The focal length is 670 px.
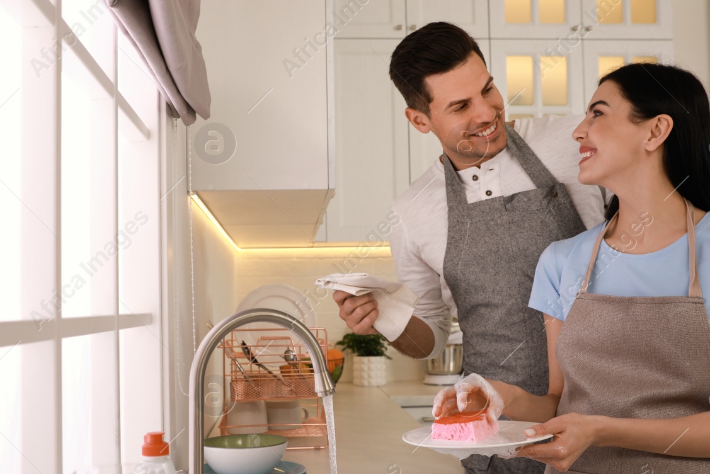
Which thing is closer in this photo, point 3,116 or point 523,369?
point 3,116

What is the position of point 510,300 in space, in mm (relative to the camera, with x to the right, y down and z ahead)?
(325, 133, 1402)

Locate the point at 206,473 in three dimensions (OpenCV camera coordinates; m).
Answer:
(-0.30, 0.48, 1.33)

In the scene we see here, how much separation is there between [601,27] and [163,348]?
7.83 ft

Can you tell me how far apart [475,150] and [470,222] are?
16cm

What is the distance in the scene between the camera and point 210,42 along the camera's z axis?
5.06 ft

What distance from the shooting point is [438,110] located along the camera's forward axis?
1.46 m

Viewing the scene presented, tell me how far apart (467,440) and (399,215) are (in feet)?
2.44

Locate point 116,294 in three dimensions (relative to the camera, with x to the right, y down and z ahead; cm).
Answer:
(-37, 9, 103)

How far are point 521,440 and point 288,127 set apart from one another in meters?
0.91

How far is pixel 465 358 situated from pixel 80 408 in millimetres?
858

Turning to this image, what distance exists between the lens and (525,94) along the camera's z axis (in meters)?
2.86

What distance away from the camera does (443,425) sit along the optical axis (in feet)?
3.28

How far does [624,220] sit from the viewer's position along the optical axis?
1.25 m

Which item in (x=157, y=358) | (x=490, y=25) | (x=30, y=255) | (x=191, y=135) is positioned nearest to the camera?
(x=30, y=255)

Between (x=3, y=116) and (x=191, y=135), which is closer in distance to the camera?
(x=3, y=116)

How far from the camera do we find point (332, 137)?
5.12 ft

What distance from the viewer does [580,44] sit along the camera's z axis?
9.46ft

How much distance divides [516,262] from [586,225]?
18 cm

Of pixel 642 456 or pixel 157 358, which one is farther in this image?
pixel 157 358

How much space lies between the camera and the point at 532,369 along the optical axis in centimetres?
140

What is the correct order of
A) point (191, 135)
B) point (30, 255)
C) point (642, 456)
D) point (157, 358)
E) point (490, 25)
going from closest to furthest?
point (30, 255) < point (642, 456) < point (157, 358) < point (191, 135) < point (490, 25)

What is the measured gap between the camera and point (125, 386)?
49.2 inches
